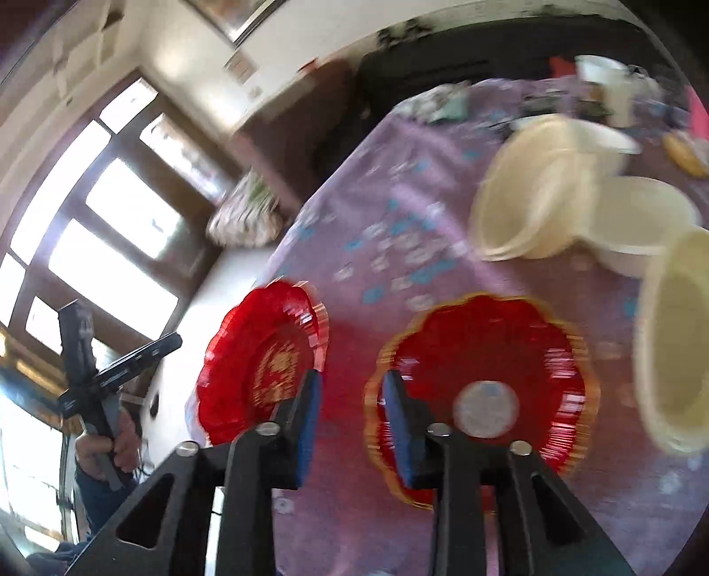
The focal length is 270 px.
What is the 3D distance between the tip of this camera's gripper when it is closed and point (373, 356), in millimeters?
124

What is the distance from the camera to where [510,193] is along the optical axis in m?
0.231

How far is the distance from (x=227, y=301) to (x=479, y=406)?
7.625 ft

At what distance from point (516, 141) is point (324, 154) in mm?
1295

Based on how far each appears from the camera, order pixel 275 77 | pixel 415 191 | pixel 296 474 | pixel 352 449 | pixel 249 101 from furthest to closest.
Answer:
pixel 249 101 → pixel 275 77 → pixel 415 191 → pixel 352 449 → pixel 296 474

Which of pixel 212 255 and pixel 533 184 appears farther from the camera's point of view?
pixel 212 255

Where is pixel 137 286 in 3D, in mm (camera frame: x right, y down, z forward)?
(-2332, -214, 2301)

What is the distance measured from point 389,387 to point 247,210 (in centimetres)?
208.3

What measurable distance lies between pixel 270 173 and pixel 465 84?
1.098 metres

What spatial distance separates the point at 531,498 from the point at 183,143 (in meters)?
3.538

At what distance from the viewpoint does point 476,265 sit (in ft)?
0.782

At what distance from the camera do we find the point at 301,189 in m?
1.364

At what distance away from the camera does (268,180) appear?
131.5cm

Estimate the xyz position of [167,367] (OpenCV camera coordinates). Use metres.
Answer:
(-1.921, 0.639, 2.337)

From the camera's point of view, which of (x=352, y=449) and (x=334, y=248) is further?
(x=334, y=248)

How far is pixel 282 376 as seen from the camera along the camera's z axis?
29.8 cm

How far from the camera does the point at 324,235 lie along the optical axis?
394mm

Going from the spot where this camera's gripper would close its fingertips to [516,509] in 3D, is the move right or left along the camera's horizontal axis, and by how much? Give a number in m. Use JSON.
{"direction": "right", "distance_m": 0.039}

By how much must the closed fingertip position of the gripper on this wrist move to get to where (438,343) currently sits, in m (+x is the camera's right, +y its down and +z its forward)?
(0.070, -0.007, 0.082)

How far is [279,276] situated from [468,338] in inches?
11.24

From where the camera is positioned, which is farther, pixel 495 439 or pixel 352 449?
pixel 352 449

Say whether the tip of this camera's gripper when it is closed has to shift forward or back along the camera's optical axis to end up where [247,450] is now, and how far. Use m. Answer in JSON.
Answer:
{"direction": "back", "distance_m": 0.064}

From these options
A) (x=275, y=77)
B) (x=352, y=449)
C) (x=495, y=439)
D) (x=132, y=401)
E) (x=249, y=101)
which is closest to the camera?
(x=495, y=439)

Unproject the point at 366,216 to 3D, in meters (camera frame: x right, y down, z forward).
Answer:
(0.022, -0.125, 0.369)

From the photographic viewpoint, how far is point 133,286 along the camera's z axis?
7.453 ft

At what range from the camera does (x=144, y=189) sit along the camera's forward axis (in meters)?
2.113

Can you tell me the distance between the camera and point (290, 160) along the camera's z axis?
125.5 centimetres
